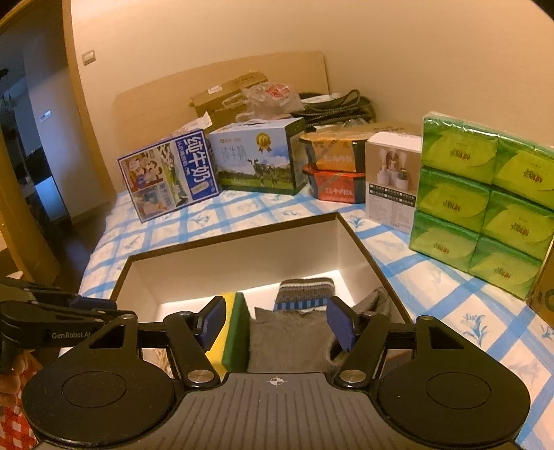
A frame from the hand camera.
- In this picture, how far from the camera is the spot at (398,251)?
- 18.0 inches
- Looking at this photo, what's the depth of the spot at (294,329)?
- 12.2 inches
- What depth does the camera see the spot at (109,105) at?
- 45.6 inches
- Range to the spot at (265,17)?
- 46.5 inches
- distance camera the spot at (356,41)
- 42.2 inches
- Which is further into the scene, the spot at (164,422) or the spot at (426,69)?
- the spot at (426,69)
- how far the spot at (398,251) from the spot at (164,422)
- 19.3 inches
